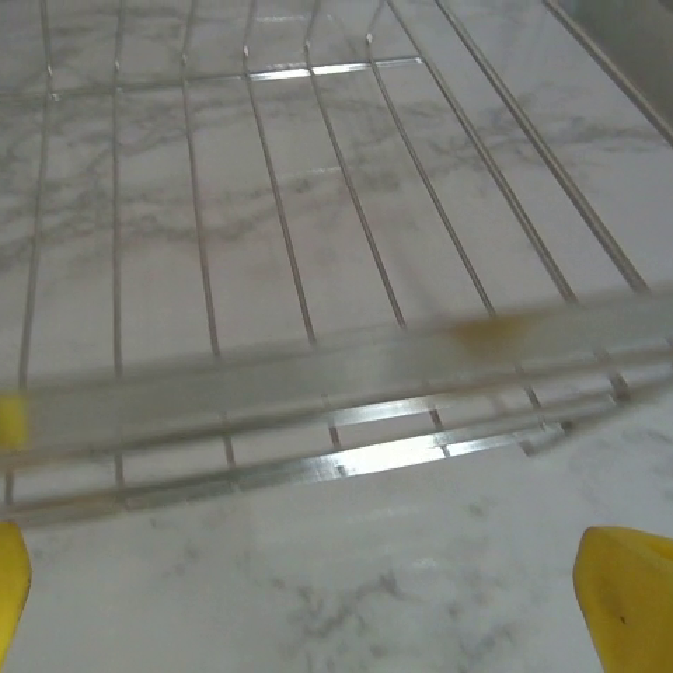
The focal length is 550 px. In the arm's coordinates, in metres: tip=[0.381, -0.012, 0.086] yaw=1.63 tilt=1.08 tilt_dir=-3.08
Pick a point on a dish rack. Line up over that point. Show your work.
Dish rack: at (515, 393)
Going straight down, the gripper lands at: (301, 632)
Offset right in the picture ≈ 0.075 m
Offset up in the picture ≈ 0.076 m
Picture right, in the arm's axes = (cos(yaw), sin(yaw)) = (cos(1.63), sin(1.63)) = (-0.059, 0.998)
Picture up, in the arm's axes = (-sin(yaw), cos(yaw)) = (-0.998, -0.059)
Move = offset right × picture right + offset up × picture up = 0.075 × (-0.059, 0.998) + 0.076 × (-0.998, -0.059) = (-0.080, 0.070) m
Target = tip + move = (0.381, -0.012) + (-0.080, 0.070) = (0.301, 0.058) m
Distance to move = √((-0.080)² + 0.070²) = 0.106 m
Lined up before moving (within 0.02 m)? 0.106 ≥ 0.02, so no
